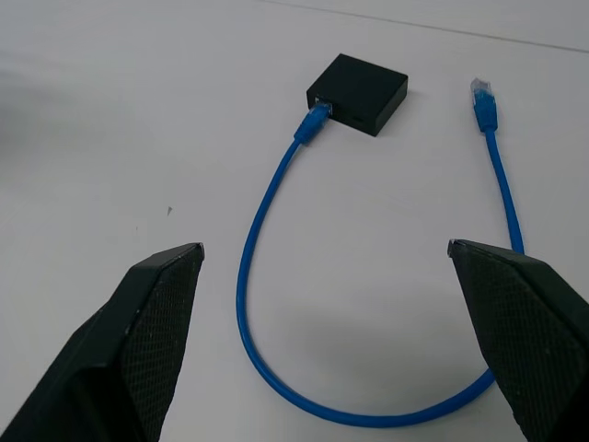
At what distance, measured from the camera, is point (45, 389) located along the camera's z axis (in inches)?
2.26

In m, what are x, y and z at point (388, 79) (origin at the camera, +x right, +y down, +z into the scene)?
(0.071, -0.101, 0.260)

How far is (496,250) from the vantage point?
0.088 metres

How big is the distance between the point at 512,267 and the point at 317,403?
13.0 cm

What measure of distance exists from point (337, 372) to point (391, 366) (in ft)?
0.090

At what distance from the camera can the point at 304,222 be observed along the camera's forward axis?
0.237 m

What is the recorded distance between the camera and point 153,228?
25.2 centimetres

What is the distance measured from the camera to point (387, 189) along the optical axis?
0.240m

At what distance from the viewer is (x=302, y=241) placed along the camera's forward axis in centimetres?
23.0

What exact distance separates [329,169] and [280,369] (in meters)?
0.135

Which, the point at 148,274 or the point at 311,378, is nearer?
the point at 148,274

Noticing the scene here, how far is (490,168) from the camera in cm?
23.6

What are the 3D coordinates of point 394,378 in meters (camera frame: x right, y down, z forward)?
(0.052, 0.078, 0.178)

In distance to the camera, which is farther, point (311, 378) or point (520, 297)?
point (311, 378)

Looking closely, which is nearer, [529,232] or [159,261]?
[159,261]

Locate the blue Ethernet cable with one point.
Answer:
(252, 236)

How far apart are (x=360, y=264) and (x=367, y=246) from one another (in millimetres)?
13

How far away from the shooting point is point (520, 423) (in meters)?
0.072
